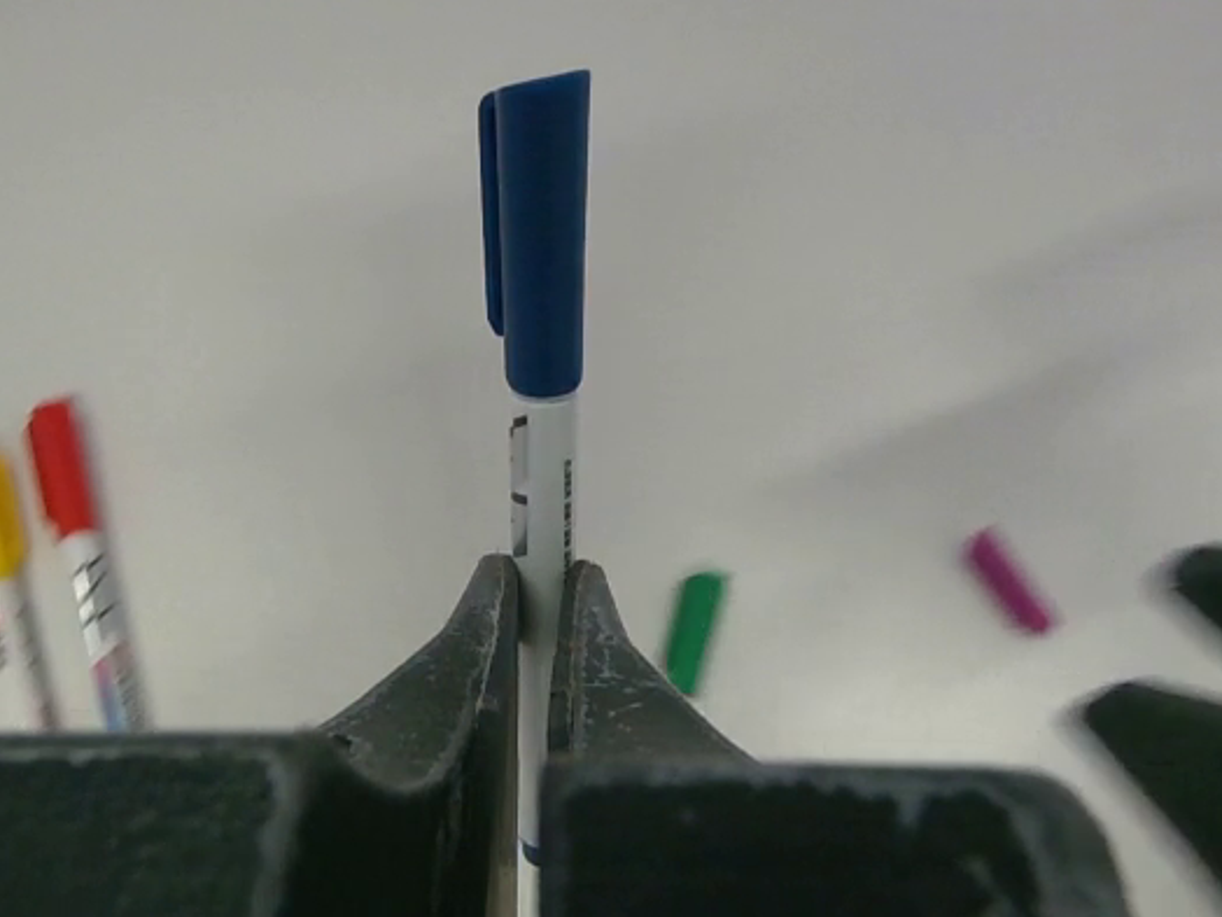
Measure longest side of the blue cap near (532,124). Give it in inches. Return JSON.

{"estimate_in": 1.6}

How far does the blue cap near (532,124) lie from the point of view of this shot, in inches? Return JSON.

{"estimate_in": 4.3}

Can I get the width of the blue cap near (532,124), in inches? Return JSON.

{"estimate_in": 0.5}

